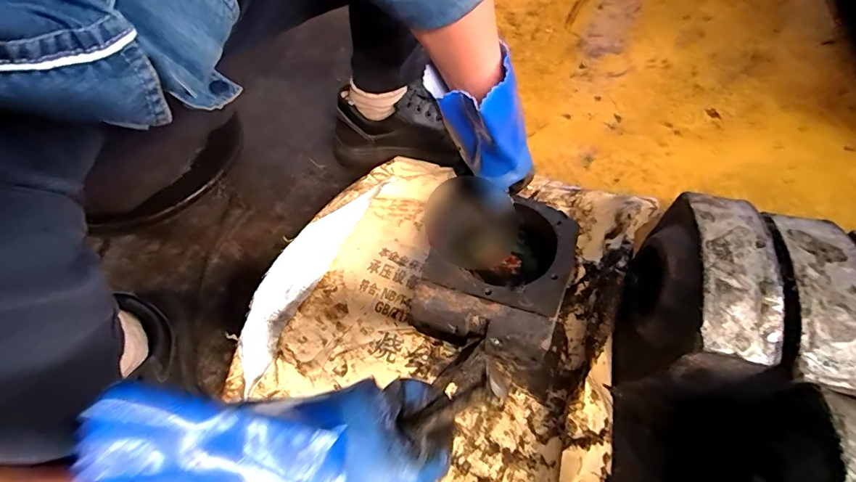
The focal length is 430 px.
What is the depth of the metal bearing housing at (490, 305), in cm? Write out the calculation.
Endpoints: (548, 205), (496, 354)
True span: about 18.4 cm
Span in pixels = sqrt((548 - 496)^2 + (354 - 205)^2) = 158 px
Distance = focal length * true span / span in pixels = 430 * 18.4 / 158 = 50.1 cm
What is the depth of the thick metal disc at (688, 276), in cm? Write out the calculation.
Endpoints: (690, 192), (690, 371)
True span: about 17.3 cm
Span in pixels = 371 - 192 = 179 px
Distance = focal length * true span / span in pixels = 430 * 17.3 / 179 = 41.6 cm
